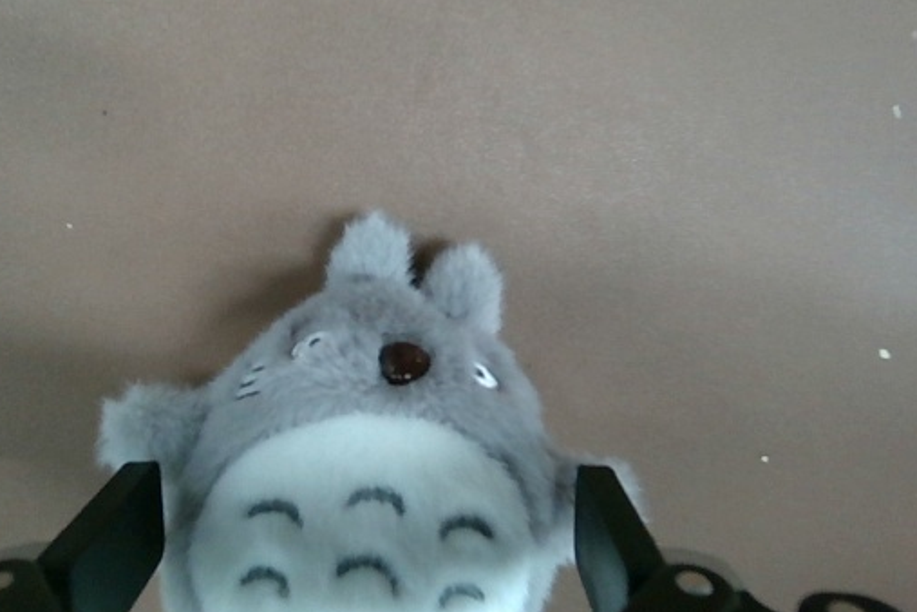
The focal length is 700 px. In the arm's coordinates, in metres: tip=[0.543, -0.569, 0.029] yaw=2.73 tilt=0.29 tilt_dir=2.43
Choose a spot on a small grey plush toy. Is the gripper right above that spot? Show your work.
Small grey plush toy: pixel (368, 484)
Where the gripper would land: (368, 504)
Offset right in the image ≈ -0.006 m
Offset up in the image ≈ 0.020 m
Image right, in the arm's axes = (cos(yaw), sin(yaw)) = (cos(2.73), sin(2.73)) = (-0.916, 0.400)
Image up, in the arm's axes = (-sin(yaw), cos(yaw)) = (-0.400, -0.916)
Move = offset right * image right + offset up * image up = -0.006 * (-0.916, 0.400) + 0.020 * (-0.400, -0.916) = (-0.003, -0.021) m
Target = tip + move = (0.543, -0.569) + (-0.003, -0.021) = (0.540, -0.590) m
Length of the move = sqrt((-0.003)^2 + (-0.021)^2) = 0.021 m
Lined up (within 0.02 m)? 0.021 >= 0.02, so no
